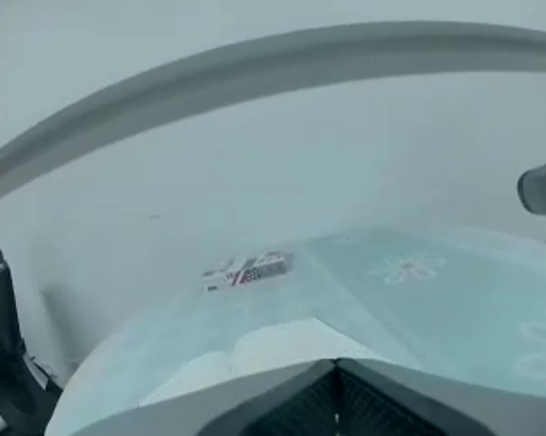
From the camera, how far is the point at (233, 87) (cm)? 98.7
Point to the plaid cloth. Not visible.
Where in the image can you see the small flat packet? (250, 269)
